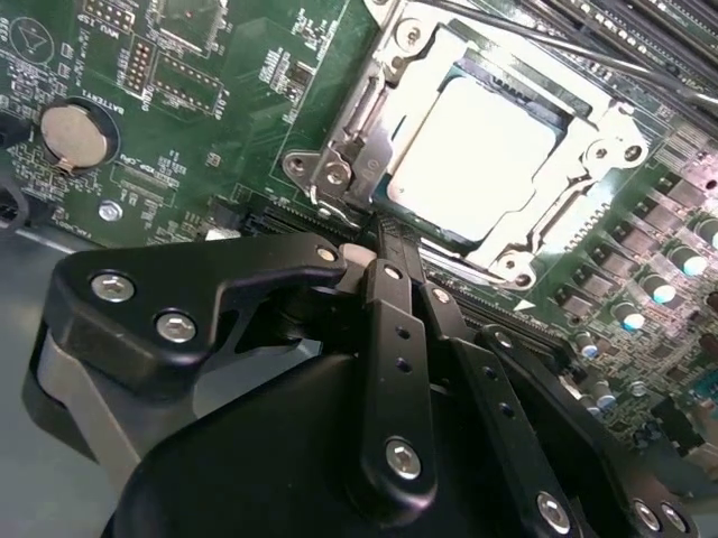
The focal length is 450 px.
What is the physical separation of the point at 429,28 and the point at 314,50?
3.3 cm

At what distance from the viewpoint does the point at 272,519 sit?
0.054m

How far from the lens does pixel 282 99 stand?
0.137 meters

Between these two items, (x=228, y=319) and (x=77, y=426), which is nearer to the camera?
(x=77, y=426)

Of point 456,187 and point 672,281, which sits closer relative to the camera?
point 456,187

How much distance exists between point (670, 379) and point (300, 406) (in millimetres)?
194

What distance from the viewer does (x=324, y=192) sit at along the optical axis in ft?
0.484

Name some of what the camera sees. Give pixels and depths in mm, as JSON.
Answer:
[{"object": "coin battery", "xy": [77, 132], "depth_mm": 138}, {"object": "cpu cover", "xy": [582, 113], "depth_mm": 138}, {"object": "metal lever", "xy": [364, 111], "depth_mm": 133}]

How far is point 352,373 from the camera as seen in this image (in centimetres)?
8.4

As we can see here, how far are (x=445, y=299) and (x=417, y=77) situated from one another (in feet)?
0.209

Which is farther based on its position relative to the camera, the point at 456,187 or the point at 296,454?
the point at 456,187

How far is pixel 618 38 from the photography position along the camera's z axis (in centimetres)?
12.5

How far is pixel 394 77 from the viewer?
128 millimetres

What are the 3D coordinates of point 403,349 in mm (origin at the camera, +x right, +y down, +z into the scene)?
(9, 16, 87)

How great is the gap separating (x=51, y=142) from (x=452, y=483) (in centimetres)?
15.1

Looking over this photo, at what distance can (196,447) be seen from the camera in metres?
0.058

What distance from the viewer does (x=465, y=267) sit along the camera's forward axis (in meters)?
0.164

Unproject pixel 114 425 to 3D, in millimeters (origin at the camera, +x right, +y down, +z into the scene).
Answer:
(-34, 22, 62)
